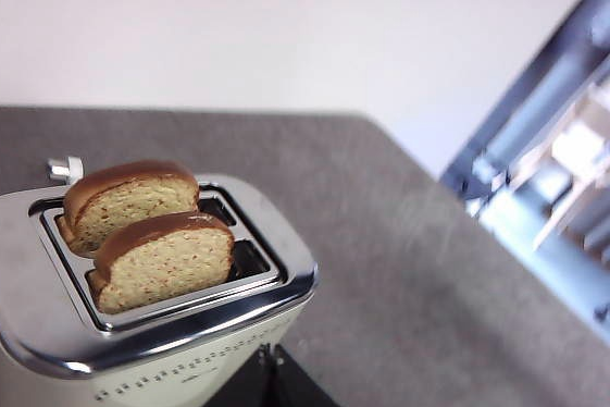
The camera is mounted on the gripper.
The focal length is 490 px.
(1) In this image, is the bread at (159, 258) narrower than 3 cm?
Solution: No.
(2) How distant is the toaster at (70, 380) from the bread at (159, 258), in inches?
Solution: Roughly 3.6 in.
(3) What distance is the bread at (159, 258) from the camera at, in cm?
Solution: About 32.8 cm from the camera.
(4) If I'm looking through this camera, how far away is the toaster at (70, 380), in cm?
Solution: Somewhere near 29.0 cm.
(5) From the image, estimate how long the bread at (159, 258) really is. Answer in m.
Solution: 0.101 m, roughly.
